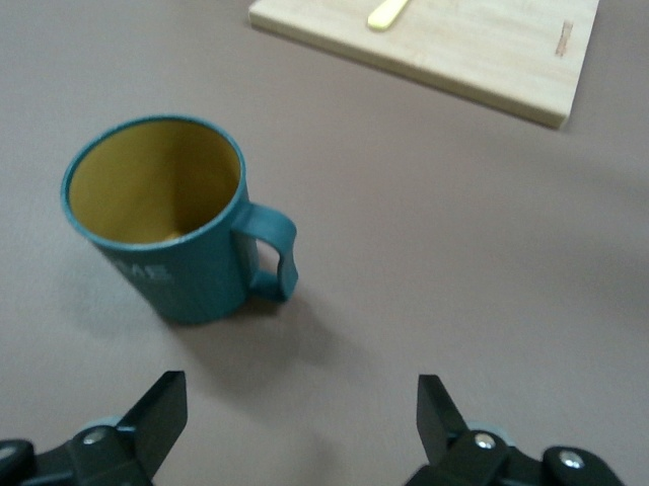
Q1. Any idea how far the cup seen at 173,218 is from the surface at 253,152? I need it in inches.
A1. 4 in

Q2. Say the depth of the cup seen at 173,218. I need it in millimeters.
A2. 265 mm

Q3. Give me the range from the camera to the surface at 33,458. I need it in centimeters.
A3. 10 cm

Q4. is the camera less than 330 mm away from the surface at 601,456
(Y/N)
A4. Y

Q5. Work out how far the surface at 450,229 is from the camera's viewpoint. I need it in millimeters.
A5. 290 mm

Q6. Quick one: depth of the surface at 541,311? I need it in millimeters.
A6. 258 mm

